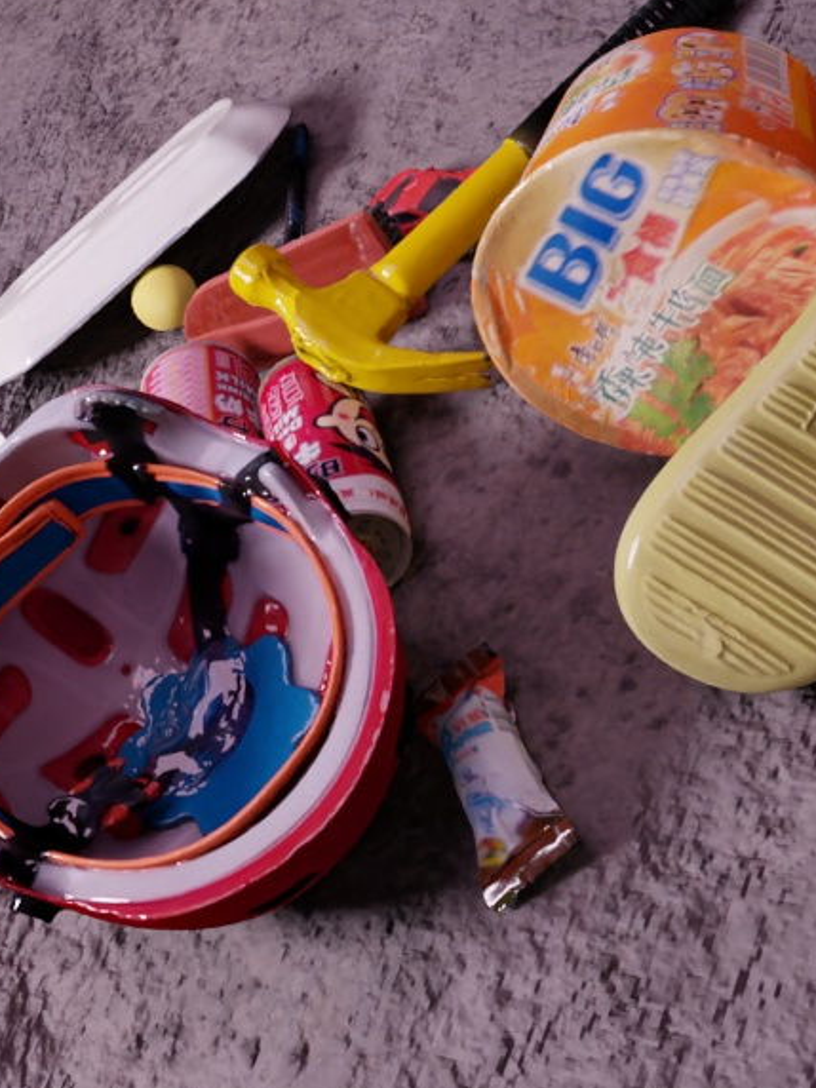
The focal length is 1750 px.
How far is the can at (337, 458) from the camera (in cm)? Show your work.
Edges: (262, 381), (412, 557)
True size parallel to the image plane ≈ 10.9 cm
Size in the image = √((412 − 262)² + (557 − 381)²) = 231 px
Depth = focal length × true size ÷ size in the image = 1750 × 10.9 ÷ 231 = 82.6 cm
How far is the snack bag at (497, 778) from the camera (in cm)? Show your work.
Edges: (444, 671), (536, 880)
True size parallel to the image plane ≈ 8.6 cm
Size in the image = √((536 − 444)² + (880 − 671)²) = 228 px
Depth = focal length × true size ÷ size in the image = 1750 × 8.6 ÷ 228 = 66.0 cm
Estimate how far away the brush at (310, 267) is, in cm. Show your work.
Edges: (183, 337), (389, 245)
True size parallel to the image plane ≈ 12.0 cm
Size in the image = √((389 − 183)² + (337 − 245)²) = 226 px
Depth = focal length × true size ÷ size in the image = 1750 × 12.0 ÷ 226 = 92.9 cm
